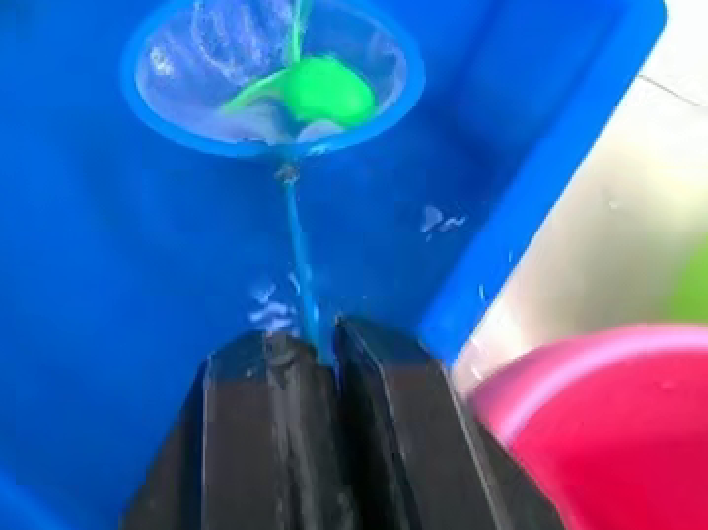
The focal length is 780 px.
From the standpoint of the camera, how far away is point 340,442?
72 millimetres

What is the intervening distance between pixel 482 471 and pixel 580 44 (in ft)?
0.598

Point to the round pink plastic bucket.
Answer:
[701, 507]

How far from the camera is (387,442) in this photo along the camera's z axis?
0.213 feet

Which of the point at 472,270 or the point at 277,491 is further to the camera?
the point at 472,270

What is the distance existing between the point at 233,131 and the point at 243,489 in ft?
0.478

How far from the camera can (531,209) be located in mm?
173

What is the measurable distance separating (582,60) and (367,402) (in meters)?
0.177

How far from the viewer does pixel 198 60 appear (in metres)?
0.198

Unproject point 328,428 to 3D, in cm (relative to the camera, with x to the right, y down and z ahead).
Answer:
(-0.2, 1.5, 7.2)

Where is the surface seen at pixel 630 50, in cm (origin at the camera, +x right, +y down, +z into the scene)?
(6.8, -5.3, 20.4)

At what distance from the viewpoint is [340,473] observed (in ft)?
0.221

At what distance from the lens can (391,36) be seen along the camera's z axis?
20.6 cm

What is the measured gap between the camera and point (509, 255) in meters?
0.165

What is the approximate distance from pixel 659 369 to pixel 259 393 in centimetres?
10.6

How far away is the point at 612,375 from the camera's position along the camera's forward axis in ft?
0.489
